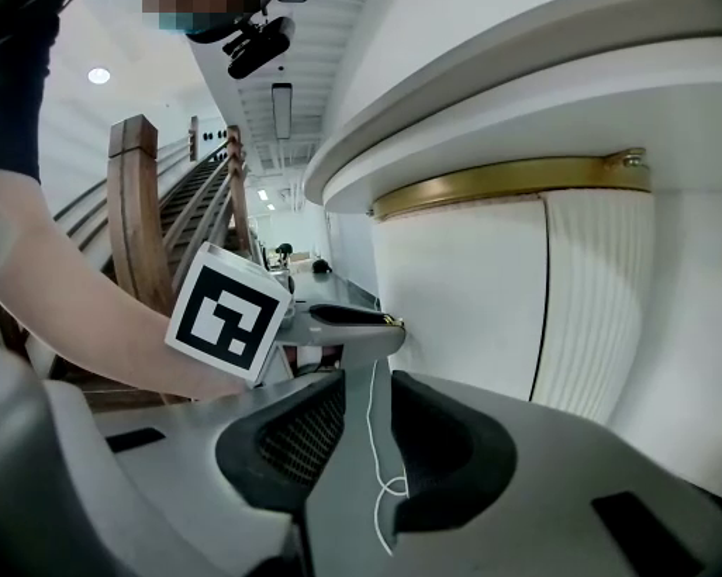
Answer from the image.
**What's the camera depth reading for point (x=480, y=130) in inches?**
2.7 in

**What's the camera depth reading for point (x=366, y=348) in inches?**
7.4 in

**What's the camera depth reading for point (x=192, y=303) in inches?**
4.6 in

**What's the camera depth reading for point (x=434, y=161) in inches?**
4.1 in

